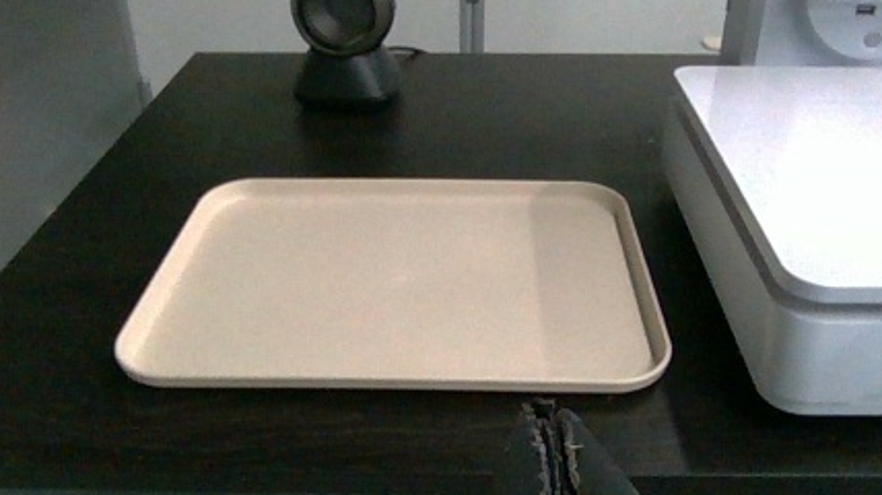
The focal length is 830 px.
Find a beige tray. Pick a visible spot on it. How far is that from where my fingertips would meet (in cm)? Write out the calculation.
Where the fingertips would meet: at (545, 428), depth: about 10.0 cm
Beige tray: at (293, 283), depth: about 52.1 cm
Ahead = object depth - fingertip depth = 52.1 - 10.0 = 42.1 cm
Right of the fingertips: about -12.2 cm
Down from the fingertips: about 0.4 cm
Total distance = sqrt(ahead^2 + right^2 + down^2) = sqrt(42.1^2 + (-12.2)^2 + 0.4^2) = 43.8 cm
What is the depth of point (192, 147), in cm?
69.3
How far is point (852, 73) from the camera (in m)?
0.59
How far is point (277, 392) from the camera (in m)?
0.44
